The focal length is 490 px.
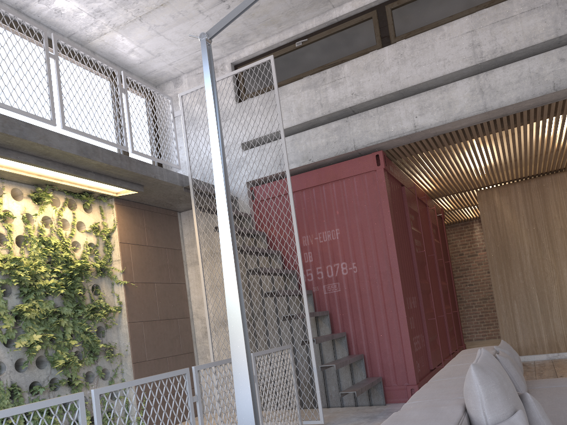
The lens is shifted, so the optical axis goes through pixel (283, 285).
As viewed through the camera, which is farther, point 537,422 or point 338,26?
point 338,26

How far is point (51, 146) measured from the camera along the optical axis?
4.37 metres

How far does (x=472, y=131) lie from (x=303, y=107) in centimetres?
214

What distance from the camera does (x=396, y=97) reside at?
5978 mm

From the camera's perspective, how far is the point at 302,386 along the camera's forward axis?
635cm

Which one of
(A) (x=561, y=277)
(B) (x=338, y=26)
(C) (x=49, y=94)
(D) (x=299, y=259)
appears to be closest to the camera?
(C) (x=49, y=94)

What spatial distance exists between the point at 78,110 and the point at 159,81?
172cm

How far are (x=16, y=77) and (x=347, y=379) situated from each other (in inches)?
203

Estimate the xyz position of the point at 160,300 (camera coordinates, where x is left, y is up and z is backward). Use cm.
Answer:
(166, -20, -655)

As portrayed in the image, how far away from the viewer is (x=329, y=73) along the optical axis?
621 cm

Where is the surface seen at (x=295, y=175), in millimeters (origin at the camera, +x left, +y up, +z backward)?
(-165, 1533, -6732)

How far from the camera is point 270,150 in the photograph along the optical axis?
659cm

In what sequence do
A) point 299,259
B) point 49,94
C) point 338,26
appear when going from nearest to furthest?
1. point 49,94
2. point 299,259
3. point 338,26

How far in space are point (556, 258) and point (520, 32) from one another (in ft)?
14.8

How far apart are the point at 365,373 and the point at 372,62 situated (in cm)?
381

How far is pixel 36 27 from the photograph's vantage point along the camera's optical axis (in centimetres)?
442

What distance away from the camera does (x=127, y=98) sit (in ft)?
17.6

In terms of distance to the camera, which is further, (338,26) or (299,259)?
(338,26)

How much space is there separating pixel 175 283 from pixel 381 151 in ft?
10.9

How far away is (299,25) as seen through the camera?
640 cm

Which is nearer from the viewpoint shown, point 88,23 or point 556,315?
point 88,23

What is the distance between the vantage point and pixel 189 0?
5686 millimetres

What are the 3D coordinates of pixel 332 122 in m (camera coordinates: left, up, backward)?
(-0.65, 2.18, -6.48)
